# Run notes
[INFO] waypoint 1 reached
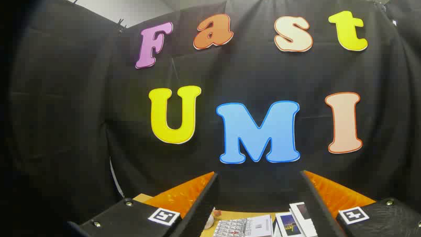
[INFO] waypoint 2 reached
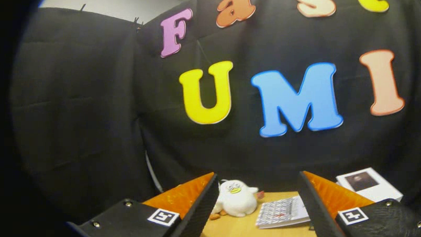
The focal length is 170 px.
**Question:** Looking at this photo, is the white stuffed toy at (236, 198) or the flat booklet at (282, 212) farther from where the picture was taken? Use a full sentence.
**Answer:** From the camera's viewpoint, the farther of the white stuffed toy at (236, 198) and the flat booklet at (282, 212) is the white stuffed toy.

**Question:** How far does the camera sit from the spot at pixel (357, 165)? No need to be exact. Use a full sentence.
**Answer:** In this image, the depth of the spot at pixel (357, 165) is roughly 20 inches.

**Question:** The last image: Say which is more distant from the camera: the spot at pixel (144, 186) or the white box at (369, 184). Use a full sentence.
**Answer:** Between the spot at pixel (144, 186) and the white box at (369, 184), the more distant from the lens is the spot at pixel (144, 186).

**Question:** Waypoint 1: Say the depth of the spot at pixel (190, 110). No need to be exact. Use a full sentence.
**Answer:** Relative to the camera, the spot at pixel (190, 110) sits at a depth of 34 inches.

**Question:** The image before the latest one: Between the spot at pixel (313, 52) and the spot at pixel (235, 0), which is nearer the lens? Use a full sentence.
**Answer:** The nearer to the camera, of the spot at pixel (235, 0) and the spot at pixel (313, 52), is the spot at pixel (313, 52).

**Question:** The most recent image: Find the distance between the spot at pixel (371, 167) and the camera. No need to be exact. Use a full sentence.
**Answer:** The distance between the lens and the spot at pixel (371, 167) is 19 inches.

